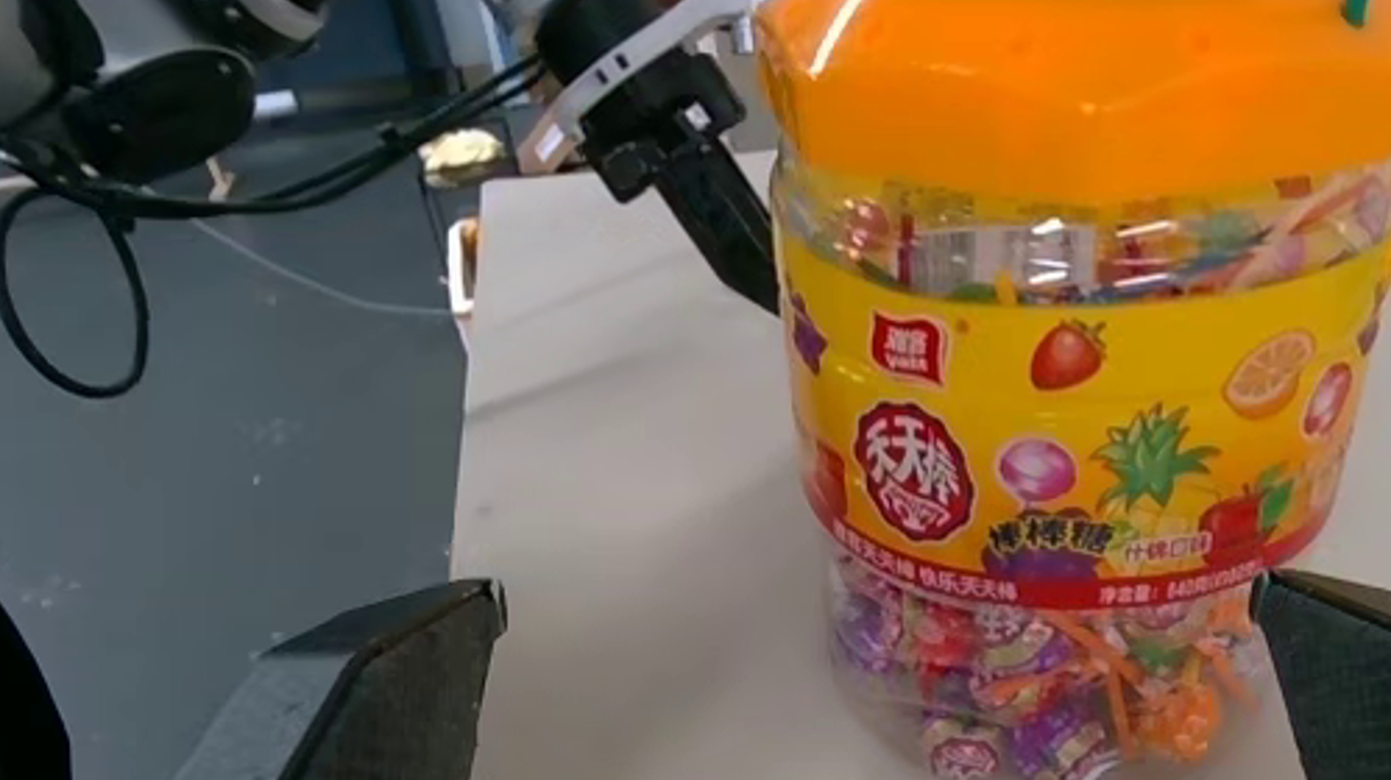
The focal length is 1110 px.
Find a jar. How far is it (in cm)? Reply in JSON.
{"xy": [1088, 285], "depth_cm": 20.5}
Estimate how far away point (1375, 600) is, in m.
0.087
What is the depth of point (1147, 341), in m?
0.210
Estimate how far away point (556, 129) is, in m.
0.439
